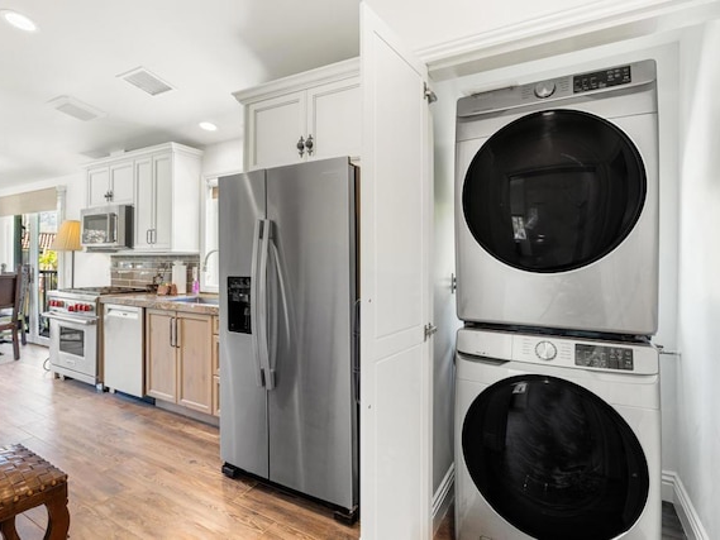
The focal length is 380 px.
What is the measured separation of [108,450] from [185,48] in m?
2.68

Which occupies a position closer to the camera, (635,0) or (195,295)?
(635,0)

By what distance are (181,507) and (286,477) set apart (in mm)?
560

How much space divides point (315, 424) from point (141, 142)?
366 cm

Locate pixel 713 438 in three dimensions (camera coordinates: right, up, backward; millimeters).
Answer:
(1384, -660, -1510)

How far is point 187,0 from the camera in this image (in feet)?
6.34

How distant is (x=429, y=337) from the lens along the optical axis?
1622 mm

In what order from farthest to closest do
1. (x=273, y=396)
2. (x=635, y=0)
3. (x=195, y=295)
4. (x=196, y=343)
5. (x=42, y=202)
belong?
(x=42, y=202), (x=195, y=295), (x=196, y=343), (x=273, y=396), (x=635, y=0)

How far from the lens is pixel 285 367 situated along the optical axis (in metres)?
2.03

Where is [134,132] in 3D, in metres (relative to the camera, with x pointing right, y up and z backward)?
(-2.23, 1.36, -3.77)

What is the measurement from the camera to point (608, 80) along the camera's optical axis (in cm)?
143

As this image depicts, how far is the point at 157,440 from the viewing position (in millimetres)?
2753

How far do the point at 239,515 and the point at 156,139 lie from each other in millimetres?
3621

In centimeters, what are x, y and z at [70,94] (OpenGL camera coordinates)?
(-230, 139, -302)

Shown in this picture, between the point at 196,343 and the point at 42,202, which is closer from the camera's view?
the point at 196,343

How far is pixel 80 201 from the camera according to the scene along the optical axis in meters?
5.15

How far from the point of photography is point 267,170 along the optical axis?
2.08 m

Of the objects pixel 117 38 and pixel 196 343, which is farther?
pixel 196 343

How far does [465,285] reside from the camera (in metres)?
1.66

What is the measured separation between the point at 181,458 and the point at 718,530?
2.74 meters

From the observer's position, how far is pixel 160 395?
127 inches

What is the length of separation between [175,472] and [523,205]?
97.4 inches

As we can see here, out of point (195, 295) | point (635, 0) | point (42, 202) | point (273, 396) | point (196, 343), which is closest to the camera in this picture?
point (635, 0)
